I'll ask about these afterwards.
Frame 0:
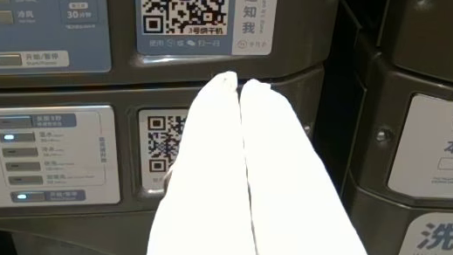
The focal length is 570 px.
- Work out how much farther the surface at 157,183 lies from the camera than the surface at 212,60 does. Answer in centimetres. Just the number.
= 7.1
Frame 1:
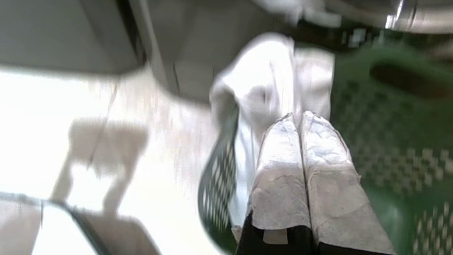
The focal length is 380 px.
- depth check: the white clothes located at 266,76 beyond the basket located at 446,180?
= No.
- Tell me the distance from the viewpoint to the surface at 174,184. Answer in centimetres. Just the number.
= 71.2
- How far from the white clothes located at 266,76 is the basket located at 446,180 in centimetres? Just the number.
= 36.1
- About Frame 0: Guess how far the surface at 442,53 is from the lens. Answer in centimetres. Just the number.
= 44.9
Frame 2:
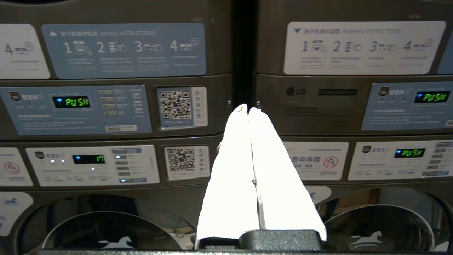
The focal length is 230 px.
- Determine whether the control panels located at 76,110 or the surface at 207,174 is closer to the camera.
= control panels located at 76,110
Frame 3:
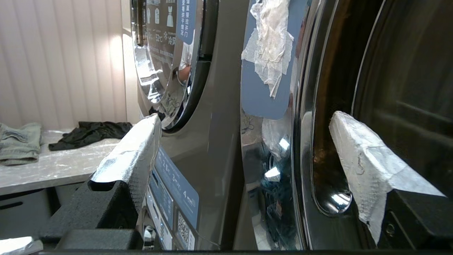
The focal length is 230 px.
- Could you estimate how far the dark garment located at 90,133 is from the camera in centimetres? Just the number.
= 115.3
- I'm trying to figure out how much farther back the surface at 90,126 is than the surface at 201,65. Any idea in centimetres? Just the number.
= 86.1
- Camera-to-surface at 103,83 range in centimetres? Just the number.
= 119.9
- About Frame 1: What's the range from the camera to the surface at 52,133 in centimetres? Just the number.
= 75.4
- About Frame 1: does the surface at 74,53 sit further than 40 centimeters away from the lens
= Yes.
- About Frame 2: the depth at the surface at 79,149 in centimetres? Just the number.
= 50.3
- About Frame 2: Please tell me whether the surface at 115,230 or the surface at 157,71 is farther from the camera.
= surface at 115,230
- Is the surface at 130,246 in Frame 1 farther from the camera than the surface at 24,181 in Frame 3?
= No.
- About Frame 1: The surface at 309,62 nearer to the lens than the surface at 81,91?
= Yes.
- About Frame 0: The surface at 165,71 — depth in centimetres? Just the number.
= 42.9
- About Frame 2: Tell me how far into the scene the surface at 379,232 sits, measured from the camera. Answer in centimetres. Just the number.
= 67.0
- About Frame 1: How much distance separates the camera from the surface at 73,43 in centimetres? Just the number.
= 69.5
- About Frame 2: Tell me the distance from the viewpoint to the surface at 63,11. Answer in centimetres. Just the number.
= 39.4
